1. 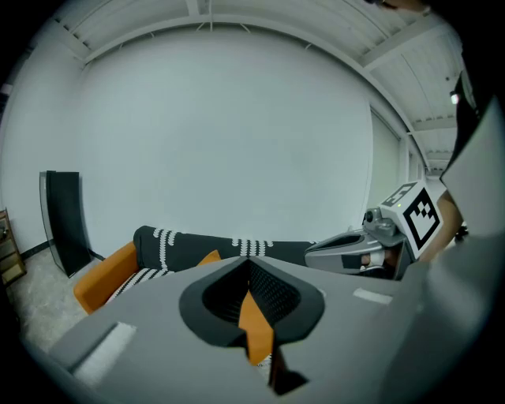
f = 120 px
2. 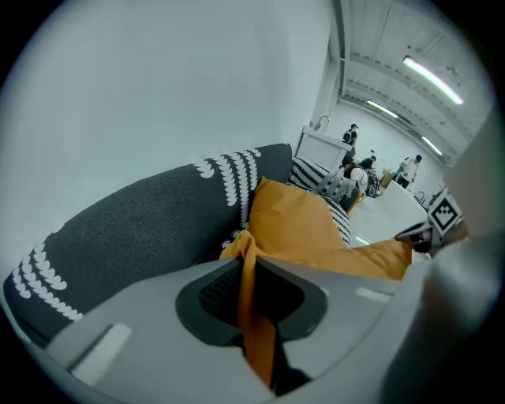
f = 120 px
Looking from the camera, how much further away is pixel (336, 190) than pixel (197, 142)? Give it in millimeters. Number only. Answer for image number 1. 221
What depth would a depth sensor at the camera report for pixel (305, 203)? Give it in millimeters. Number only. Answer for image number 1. 911
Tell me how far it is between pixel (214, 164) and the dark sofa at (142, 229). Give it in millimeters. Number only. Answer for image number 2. 260
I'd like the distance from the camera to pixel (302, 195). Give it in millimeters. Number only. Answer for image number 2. 485
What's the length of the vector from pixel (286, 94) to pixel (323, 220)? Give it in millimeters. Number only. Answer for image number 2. 693
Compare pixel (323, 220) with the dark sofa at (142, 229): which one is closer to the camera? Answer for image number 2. dark sofa at (142, 229)
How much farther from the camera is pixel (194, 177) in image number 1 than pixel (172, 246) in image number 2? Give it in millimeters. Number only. 486
